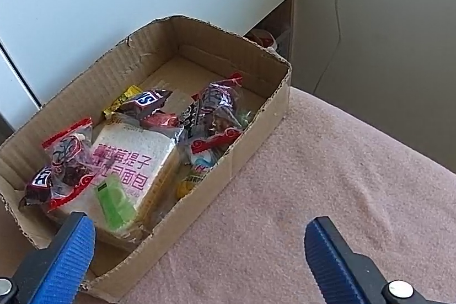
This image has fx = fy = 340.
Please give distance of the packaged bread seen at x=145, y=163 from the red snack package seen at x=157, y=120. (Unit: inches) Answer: Just about 2.3in.
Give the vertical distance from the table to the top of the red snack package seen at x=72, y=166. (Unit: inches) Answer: It reaches 2.8in.
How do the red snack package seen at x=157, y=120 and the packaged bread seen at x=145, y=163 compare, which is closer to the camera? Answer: The packaged bread, it seems.
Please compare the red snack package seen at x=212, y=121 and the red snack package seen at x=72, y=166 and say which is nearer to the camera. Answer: Looks like the red snack package seen at x=72, y=166.
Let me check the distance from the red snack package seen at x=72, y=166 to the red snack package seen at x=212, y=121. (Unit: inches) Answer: I get 5.0in.
